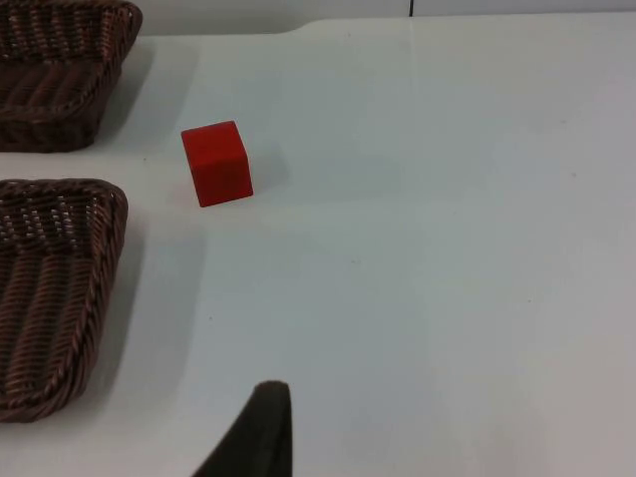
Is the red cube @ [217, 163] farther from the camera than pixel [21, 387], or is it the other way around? red cube @ [217, 163]
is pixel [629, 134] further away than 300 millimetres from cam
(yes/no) Yes
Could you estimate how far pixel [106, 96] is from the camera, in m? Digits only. 0.581
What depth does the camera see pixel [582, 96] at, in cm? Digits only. 62.9
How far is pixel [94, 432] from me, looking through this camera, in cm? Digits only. 40.9
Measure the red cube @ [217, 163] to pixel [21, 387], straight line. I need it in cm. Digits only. 22.4
